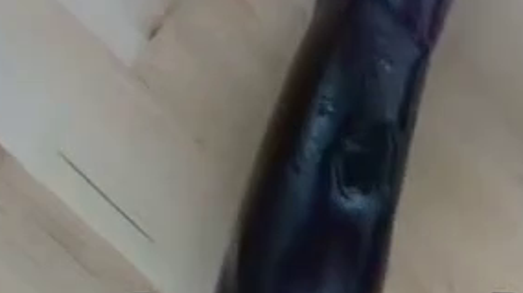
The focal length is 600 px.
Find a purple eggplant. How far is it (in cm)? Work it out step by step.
Location: (326, 229)
Opposite edges: (255, 169), (397, 203)
Size in pixels = sqrt((397 - 255)**2 + (203 - 169)**2) = 146 px
Physical size ~ 3.3 cm
Depth = focal length * physical size / size in pixels = 600 * 3.3 / 146 = 13.6 cm
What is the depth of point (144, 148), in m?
0.172
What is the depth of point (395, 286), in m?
0.170
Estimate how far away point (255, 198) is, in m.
0.141
